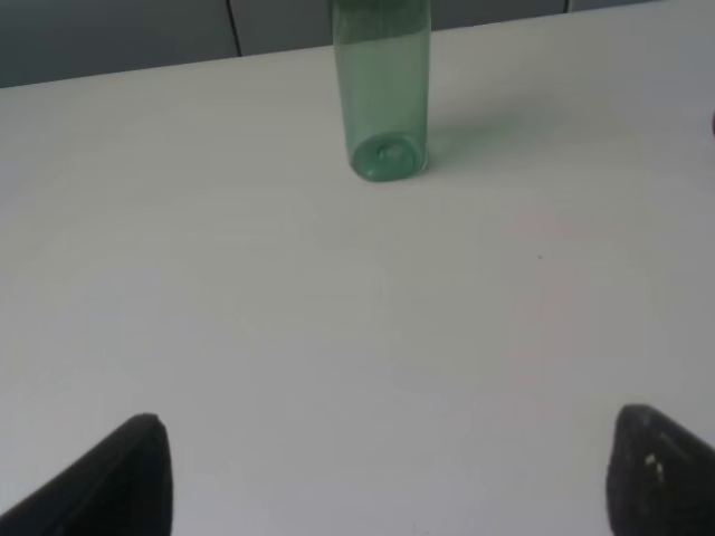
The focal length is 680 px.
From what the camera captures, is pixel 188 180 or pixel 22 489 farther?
pixel 188 180

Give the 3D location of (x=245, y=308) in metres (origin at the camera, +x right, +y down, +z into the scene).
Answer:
(-0.066, 0.027, 0.406)

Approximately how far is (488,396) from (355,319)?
8.8 centimetres

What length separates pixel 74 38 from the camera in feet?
2.53

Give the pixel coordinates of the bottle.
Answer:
(387,89)

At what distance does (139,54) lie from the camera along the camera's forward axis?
31.25 inches

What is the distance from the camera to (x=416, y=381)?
0.36 metres

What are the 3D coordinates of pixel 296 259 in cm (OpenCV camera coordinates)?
(-3.8, -0.3, 43.4)

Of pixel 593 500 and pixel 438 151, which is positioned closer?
pixel 593 500

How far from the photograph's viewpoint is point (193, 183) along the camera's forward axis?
0.51 m

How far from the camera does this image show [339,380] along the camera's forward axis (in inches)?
14.28

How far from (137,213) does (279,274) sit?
0.422 feet

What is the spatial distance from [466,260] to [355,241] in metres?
0.07

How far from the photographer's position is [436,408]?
0.35m

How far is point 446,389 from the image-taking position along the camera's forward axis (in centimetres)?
35.3

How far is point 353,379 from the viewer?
1.189ft

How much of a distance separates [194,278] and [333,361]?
115mm

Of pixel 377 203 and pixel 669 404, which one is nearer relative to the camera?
pixel 669 404
